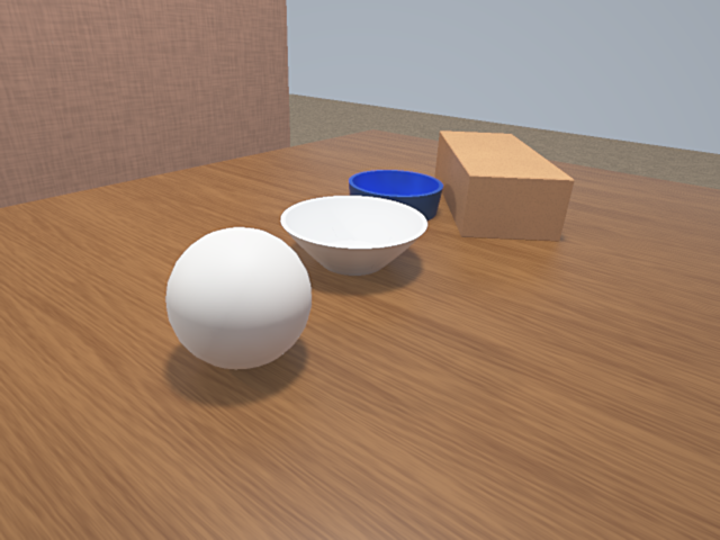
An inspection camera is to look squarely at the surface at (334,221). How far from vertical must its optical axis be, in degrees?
approximately 49°
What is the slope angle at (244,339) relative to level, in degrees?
approximately 89°
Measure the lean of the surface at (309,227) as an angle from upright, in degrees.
approximately 41°
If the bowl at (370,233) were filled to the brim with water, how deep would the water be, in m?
approximately 0.027 metres
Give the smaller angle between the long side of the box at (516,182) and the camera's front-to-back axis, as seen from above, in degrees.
approximately 0°
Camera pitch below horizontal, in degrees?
approximately 27°
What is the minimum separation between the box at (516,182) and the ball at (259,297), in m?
approximately 0.186 metres
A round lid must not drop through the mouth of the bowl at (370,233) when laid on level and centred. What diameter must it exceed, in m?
approximately 0.095 metres
